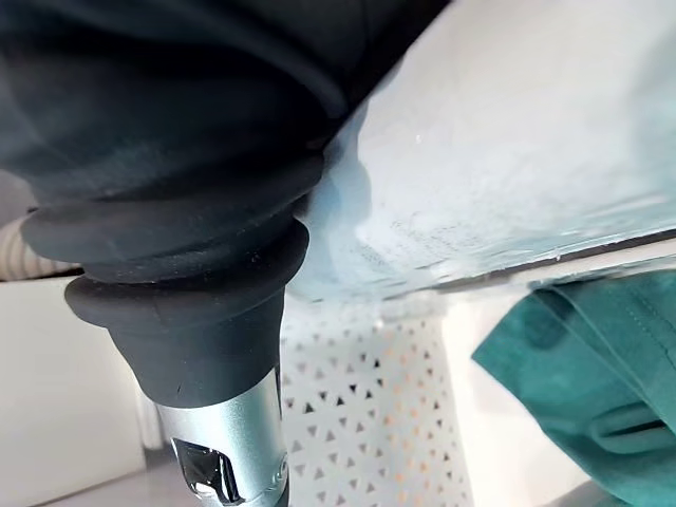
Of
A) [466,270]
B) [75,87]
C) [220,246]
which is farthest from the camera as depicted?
[466,270]

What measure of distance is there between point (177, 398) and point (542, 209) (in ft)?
0.292

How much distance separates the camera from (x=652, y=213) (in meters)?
0.063

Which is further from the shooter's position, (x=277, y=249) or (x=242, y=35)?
(x=277, y=249)

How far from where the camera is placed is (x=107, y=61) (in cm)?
3.4

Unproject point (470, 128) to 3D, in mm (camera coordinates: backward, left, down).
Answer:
(-60, -26, -26)

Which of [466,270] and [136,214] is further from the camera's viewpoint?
[466,270]

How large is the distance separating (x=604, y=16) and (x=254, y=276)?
0.064 metres

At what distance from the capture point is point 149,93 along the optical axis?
0.121ft

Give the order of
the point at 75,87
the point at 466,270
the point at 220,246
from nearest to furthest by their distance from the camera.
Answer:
the point at 75,87 < the point at 220,246 < the point at 466,270

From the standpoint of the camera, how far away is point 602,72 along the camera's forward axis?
0.045m

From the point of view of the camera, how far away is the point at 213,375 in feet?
0.228

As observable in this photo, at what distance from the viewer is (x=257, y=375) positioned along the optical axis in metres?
0.073

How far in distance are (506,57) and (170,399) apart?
0.094m

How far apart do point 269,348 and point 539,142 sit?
6.7 centimetres

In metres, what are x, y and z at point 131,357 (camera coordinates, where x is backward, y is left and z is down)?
(-0.071, 0.044, 0.020)

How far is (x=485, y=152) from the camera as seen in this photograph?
61mm

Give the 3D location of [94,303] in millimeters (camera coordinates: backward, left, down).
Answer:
(-56, 41, 7)

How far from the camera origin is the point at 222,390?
7.2 centimetres

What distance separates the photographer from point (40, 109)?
3.3cm

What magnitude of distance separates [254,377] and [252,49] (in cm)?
6.3

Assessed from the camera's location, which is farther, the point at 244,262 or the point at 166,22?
the point at 244,262

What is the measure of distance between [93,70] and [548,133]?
0.066 metres
